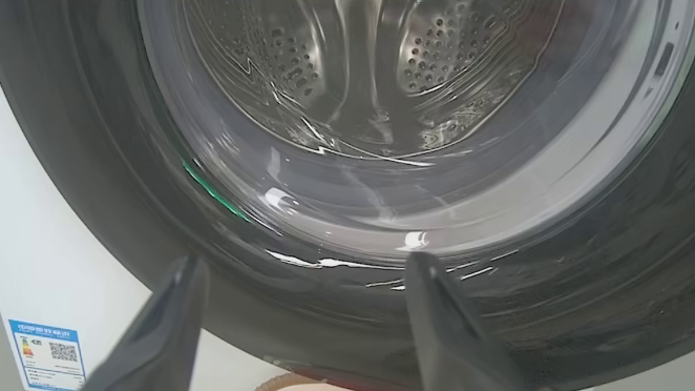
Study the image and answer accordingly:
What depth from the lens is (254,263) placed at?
414mm

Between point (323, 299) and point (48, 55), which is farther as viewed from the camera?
point (323, 299)

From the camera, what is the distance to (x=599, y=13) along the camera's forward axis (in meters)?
0.358

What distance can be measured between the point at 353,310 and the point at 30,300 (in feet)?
1.046

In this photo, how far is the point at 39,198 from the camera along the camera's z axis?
1.357 ft

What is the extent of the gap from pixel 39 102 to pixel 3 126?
0.228 ft

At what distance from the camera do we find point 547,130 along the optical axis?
0.400 meters

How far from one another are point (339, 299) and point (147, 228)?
0.164 m

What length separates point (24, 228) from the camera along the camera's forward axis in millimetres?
431

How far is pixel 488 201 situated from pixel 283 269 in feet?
0.570

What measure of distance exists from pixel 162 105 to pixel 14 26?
106 millimetres

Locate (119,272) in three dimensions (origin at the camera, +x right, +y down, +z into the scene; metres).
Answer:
(-0.210, 0.071, 0.458)

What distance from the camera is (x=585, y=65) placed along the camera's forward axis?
37.6 centimetres

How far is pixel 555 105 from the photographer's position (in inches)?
15.57

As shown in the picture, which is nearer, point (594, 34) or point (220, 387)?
point (594, 34)

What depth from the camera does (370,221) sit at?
0.434 meters

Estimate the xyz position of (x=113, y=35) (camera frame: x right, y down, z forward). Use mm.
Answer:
(-160, -110, 336)

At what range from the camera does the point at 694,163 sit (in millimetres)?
350

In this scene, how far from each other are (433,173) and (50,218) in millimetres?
330

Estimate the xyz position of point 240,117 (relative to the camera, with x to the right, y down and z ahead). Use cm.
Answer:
(-8.5, -6.3, 40.5)

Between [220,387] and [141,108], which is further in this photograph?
[220,387]
